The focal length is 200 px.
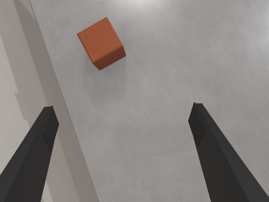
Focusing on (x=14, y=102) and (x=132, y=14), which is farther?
(x=14, y=102)

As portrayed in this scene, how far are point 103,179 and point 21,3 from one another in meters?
0.36

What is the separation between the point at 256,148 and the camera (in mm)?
189

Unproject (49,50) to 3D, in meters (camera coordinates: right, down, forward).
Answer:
(-0.092, -0.055, 0.208)

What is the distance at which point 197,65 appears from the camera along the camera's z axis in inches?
7.79

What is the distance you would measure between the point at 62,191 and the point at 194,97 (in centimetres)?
20.8

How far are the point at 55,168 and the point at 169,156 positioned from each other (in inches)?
6.41

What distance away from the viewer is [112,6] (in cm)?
20.7

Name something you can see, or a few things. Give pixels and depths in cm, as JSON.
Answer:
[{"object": "block", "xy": [101, 43], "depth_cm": 17.2}]

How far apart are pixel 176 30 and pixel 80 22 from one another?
10.2cm

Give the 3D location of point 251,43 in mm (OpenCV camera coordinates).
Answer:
(114, -57, 197)

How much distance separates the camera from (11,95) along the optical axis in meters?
0.23

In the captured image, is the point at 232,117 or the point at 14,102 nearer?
the point at 232,117

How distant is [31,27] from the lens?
36.4 centimetres

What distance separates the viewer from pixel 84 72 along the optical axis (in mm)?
204

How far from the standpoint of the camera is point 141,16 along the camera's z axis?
0.20m

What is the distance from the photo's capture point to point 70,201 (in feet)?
0.89
